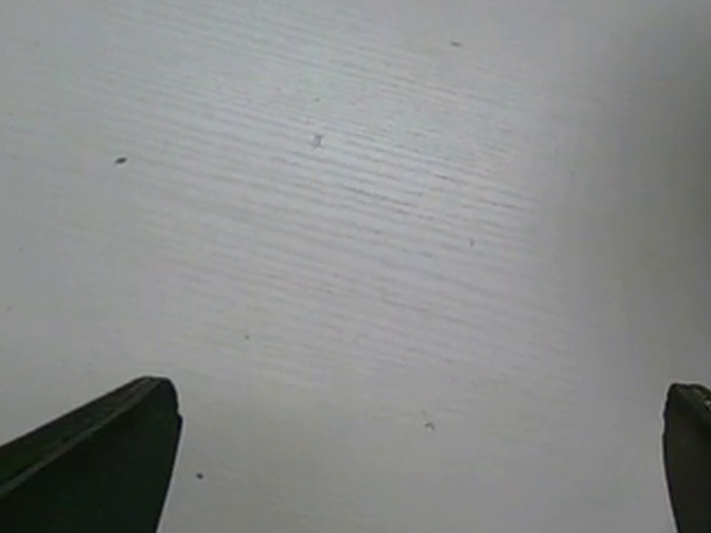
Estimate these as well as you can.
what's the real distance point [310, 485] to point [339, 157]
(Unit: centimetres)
13.1
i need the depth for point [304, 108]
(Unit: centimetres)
36.0
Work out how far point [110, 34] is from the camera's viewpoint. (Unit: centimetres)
35.0
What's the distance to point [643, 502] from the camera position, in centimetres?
36.7
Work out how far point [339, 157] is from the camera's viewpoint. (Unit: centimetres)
36.1
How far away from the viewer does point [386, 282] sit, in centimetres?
35.8
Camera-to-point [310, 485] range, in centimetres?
34.3
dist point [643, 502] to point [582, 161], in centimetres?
15.2
